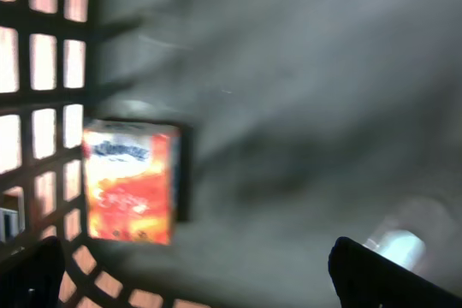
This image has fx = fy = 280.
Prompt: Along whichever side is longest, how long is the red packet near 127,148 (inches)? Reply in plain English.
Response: 2.9 inches or so.

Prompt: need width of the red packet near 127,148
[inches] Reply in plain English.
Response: 2.0 inches or so.

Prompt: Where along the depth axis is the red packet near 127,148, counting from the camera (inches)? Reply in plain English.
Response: It's about 6.1 inches away.

